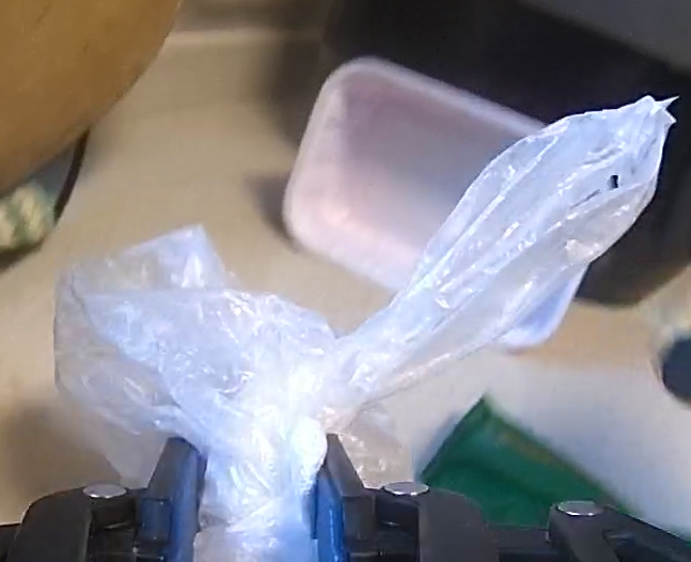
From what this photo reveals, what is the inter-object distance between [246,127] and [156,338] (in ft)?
1.540

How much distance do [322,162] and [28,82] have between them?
166 mm

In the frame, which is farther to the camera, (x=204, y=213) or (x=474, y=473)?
(x=204, y=213)

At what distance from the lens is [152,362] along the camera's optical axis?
0.144m

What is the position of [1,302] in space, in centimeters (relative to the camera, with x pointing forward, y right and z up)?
(34.2, -15.6, -1.1)

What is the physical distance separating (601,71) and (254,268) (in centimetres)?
23.9

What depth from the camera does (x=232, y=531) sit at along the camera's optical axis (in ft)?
0.430

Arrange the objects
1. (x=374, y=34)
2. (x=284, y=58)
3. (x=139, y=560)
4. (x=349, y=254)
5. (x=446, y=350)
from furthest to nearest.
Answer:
(x=284, y=58) > (x=374, y=34) > (x=349, y=254) > (x=446, y=350) > (x=139, y=560)

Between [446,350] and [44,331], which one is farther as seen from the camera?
[44,331]

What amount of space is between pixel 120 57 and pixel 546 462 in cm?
28.9

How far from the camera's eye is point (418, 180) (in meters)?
0.429

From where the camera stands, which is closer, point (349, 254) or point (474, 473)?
point (474, 473)

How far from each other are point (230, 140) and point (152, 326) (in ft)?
1.430

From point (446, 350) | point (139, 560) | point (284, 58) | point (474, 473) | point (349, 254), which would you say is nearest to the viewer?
point (139, 560)

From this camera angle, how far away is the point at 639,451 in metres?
0.382

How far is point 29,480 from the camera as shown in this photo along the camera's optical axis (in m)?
0.263

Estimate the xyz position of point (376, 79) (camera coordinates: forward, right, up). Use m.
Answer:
(0.438, 0.019, 0.112)

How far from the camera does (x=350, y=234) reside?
440 millimetres

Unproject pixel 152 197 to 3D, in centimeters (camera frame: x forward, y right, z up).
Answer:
(46.4, -11.4, 5.0)

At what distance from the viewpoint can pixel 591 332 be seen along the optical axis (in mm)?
474

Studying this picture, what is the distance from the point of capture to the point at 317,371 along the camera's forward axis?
147 millimetres

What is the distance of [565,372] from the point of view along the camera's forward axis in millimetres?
428

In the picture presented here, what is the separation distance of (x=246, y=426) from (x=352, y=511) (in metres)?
0.037
